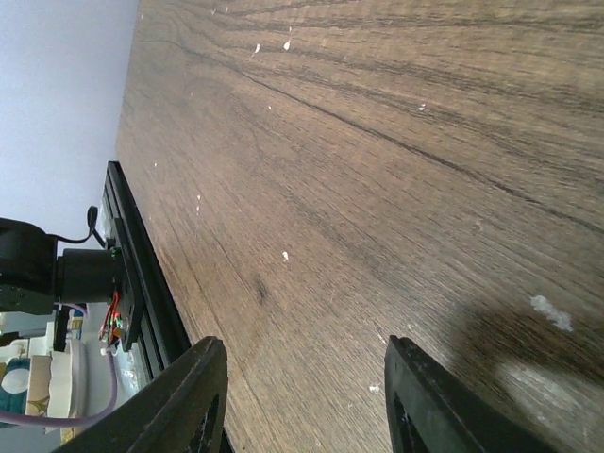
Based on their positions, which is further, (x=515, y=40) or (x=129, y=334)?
(x=129, y=334)

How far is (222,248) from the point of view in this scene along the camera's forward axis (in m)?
0.22

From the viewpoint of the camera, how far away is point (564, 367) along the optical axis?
7.7cm

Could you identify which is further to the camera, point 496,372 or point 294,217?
point 294,217

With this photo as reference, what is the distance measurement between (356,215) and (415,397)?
0.227 ft

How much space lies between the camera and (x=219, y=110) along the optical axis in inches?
9.64

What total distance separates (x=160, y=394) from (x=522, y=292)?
0.263ft

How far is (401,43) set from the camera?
12.0cm

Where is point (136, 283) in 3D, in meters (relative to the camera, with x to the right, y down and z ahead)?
(-0.169, 0.059, 0.379)

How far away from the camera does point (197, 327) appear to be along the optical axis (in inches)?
9.79

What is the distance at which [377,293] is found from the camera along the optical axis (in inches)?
4.77

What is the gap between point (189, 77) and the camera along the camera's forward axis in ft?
1.00

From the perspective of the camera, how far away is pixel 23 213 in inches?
25.20

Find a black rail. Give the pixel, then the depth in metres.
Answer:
(145, 283), 0.354 metres

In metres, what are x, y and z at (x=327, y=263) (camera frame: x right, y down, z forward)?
(0.010, 0.015, 0.143)

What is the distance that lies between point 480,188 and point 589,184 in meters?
0.02

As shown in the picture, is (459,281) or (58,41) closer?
(459,281)

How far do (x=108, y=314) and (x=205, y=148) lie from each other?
246mm
